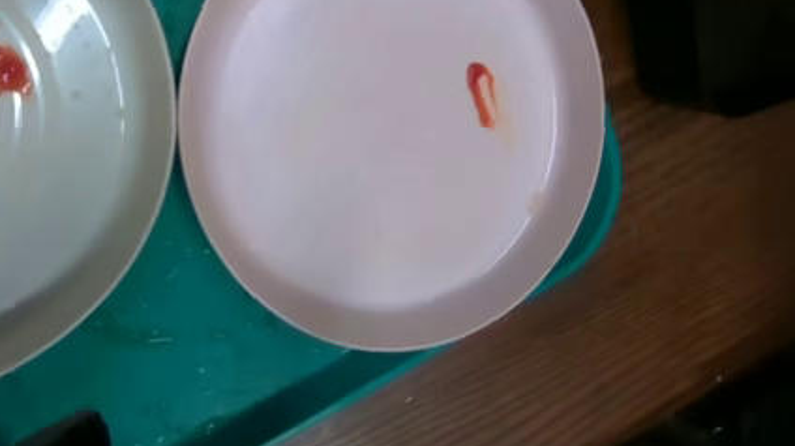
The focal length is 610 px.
- To spot the tray near (201,375) near the end of an edge-to-edge sweep of the photo, should the sweep begin at the left or right edge?
= right
- If this image were displayed mirrored, would the part of the tray near (201,375) show up on the right or left half?
= right
